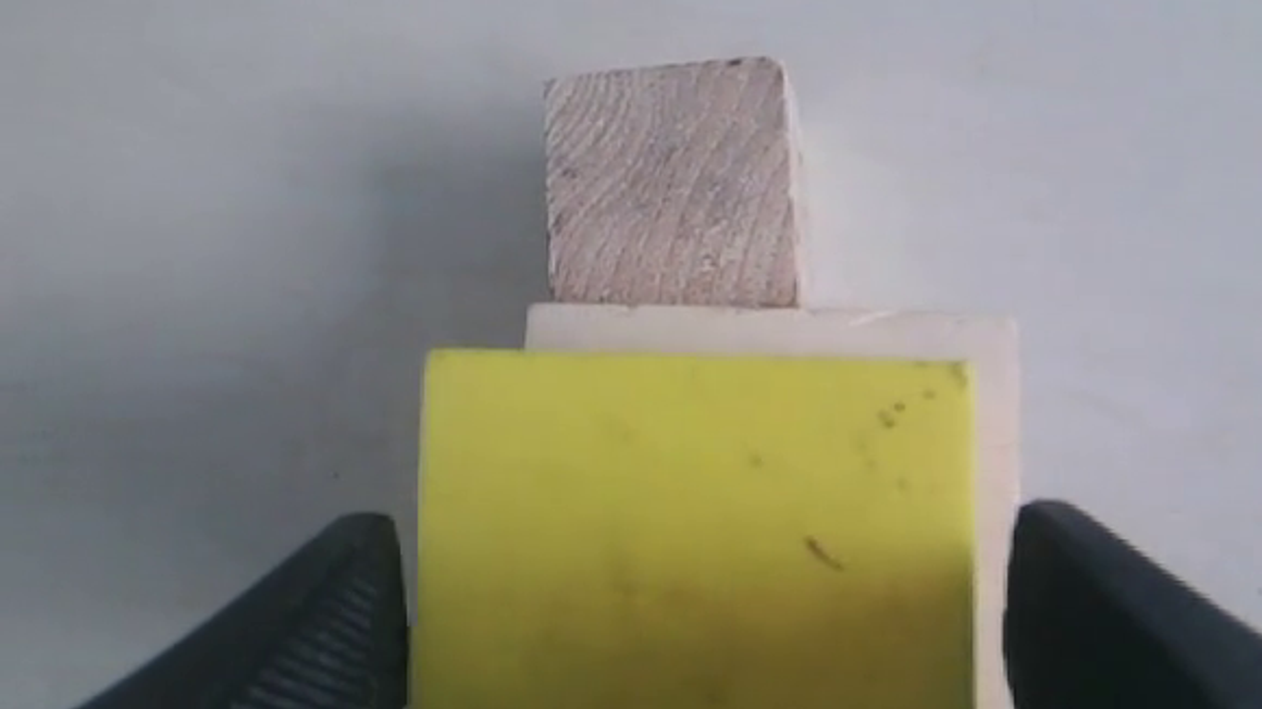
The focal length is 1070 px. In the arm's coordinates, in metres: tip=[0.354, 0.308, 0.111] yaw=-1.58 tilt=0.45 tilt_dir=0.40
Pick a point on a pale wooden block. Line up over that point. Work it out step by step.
Pale wooden block: pixel (669, 157)
Going straight down, the gripper lands at: (705, 589)
Offset right in the image ≈ -0.023 m
Offset up in the image ≈ 0.065 m
Image right, in the arm's axes = (cos(yaw), sin(yaw)) = (cos(-1.58), sin(-1.58)) = (-0.009, -1.000)
Image up, in the arm's axes = (-sin(yaw), cos(yaw)) = (1.000, -0.009)
Move = offset right × image right + offset up × image up = -0.023 × (-0.009, -1.000) + 0.065 × (1.000, -0.009) = (0.065, 0.022) m
New position = tip + move = (0.354, 0.308) + (0.065, 0.022) = (0.419, 0.330) m
Distance to move = √(0.065² + 0.022²) = 0.069 m
Lined up before the move (within 0.02 m)? 0.069 ≥ 0.02, so no
